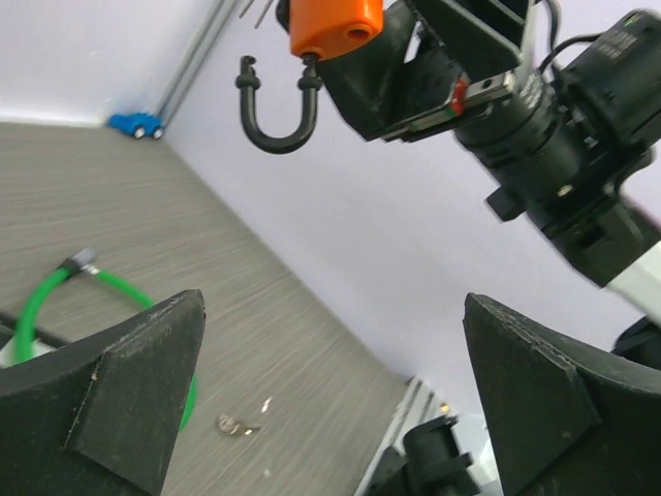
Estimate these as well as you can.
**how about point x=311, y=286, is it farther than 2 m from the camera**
No

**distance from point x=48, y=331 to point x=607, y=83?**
Roughly 0.50 m

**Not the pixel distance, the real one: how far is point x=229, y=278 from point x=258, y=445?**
Roughly 0.28 m

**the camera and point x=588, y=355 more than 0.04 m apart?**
Yes

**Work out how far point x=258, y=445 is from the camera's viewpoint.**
Roughly 0.51 m

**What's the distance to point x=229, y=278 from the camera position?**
Roughly 0.71 m

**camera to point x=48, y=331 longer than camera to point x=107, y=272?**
No

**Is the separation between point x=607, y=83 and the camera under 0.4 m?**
Yes

